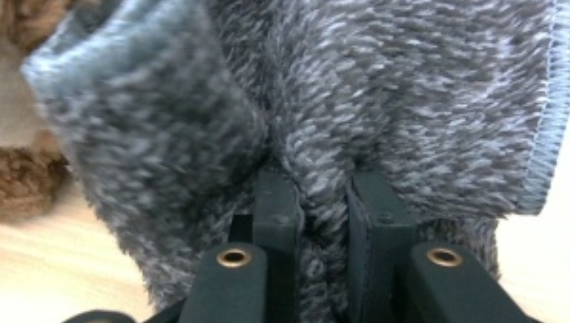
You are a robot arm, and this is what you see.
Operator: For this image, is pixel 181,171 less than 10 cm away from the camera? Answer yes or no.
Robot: yes
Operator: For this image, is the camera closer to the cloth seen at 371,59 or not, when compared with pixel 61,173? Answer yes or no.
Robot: yes
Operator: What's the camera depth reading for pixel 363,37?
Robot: approximately 8.7 cm
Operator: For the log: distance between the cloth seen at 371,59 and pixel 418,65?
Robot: approximately 1.2 cm
